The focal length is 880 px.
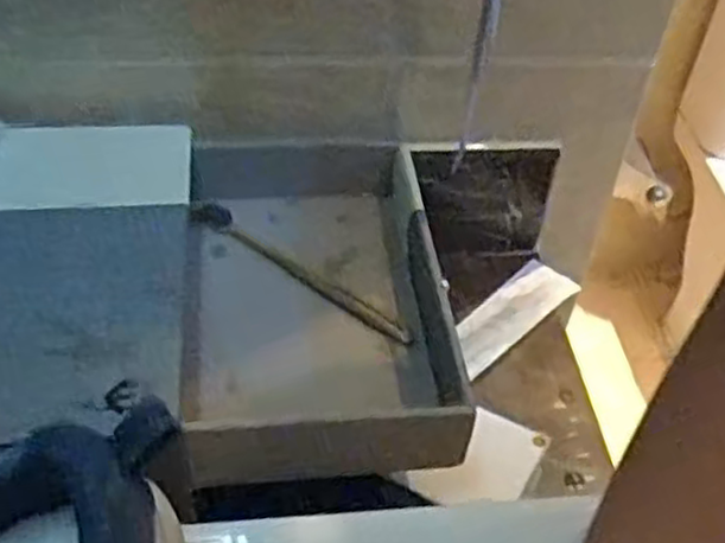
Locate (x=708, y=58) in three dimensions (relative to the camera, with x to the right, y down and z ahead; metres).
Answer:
(0.502, -0.309, 1.255)

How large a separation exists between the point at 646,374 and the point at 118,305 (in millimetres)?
1265

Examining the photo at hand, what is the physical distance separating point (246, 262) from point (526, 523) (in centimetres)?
26.1

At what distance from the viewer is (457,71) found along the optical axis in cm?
60.2

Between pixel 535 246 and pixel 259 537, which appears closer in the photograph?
pixel 259 537

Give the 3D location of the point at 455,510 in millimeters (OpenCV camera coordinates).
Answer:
(43, 111, 408)

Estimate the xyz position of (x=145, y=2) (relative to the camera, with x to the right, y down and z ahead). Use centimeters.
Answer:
(-13.0, -16.1, 53.3)

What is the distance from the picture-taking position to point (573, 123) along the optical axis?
2.155 ft

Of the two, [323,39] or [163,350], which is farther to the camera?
[323,39]

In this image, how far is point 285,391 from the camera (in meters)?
0.516

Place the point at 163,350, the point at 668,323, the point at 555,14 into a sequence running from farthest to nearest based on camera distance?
1. the point at 668,323
2. the point at 555,14
3. the point at 163,350

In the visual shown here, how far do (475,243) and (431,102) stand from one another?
0.448 ft

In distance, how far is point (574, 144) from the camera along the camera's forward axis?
0.671 metres

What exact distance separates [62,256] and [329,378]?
0.551 feet

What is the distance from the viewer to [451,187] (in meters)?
0.659

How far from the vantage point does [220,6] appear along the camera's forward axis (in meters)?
0.543

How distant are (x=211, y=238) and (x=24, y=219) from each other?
0.117 metres

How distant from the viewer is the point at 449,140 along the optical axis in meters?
0.628

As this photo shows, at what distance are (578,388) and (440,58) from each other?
25.2 cm

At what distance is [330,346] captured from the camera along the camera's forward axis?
0.542m

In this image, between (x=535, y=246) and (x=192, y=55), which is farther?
(x=535, y=246)

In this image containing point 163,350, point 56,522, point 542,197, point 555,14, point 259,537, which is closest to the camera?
point 56,522

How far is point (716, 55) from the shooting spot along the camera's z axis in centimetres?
124.8
